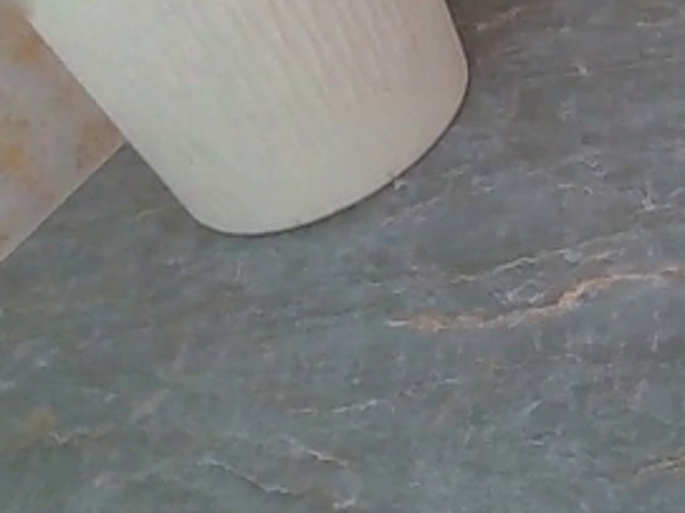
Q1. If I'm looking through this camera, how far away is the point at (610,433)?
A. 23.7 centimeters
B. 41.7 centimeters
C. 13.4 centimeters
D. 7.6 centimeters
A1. B

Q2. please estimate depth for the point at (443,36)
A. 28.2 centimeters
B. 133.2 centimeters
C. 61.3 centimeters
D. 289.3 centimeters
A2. C

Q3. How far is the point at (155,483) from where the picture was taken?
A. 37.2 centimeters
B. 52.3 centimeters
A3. B

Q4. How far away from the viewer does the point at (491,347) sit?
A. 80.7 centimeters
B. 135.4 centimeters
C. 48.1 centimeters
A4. C

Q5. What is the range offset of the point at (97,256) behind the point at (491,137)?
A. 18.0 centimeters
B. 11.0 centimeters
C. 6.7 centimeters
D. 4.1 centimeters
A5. B

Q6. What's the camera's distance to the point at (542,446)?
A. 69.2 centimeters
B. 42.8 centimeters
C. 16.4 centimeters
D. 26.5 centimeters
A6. B

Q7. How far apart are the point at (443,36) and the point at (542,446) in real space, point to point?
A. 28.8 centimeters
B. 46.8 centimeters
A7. A

